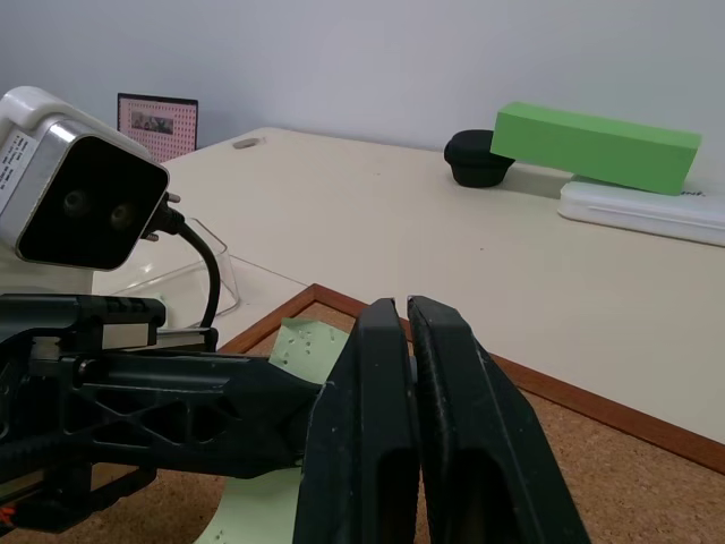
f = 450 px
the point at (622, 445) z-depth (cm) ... 22.7
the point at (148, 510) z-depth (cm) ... 21.6
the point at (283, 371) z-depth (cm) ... 9.9
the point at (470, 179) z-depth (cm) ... 54.4
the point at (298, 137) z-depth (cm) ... 80.0
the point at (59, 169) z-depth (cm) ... 11.7
